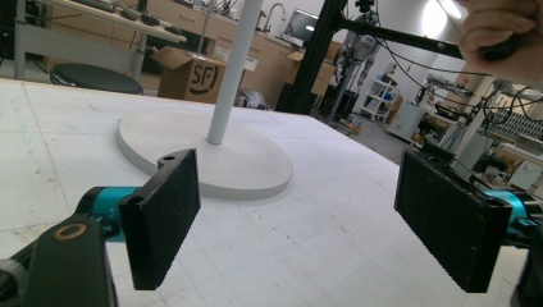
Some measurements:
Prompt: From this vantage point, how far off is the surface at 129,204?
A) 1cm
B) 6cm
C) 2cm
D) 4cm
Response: B

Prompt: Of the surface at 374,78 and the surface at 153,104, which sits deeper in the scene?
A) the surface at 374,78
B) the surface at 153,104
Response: A

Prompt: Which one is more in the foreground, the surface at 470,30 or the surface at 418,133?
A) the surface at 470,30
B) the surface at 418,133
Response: A

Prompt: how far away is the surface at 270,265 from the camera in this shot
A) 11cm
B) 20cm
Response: B

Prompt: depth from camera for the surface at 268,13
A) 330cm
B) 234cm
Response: A

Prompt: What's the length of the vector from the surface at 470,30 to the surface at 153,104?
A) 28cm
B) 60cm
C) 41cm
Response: C

